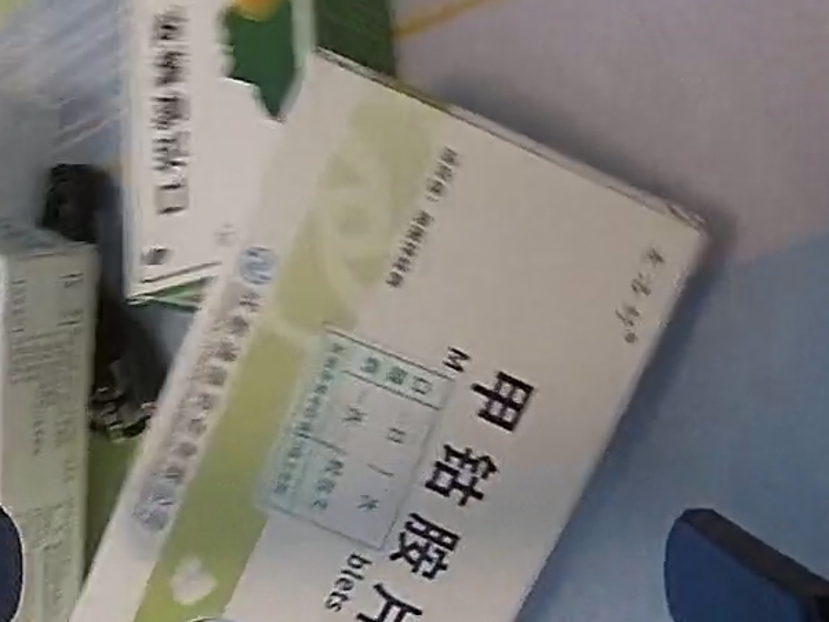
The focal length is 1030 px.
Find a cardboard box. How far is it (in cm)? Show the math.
Location: (407, 371)
Edge pixels: (181, 352), (563, 524)
Apparent size = sqrt((563 - 181)**2 + (524 - 352)**2) = 419 px
True size ~ 6.6 cm
Depth = focal length * true size / apparent size = 1030 * 6.6 / 419 = 16.2 cm
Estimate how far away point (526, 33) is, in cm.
19.9
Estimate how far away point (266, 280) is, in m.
0.16
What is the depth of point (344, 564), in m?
0.16
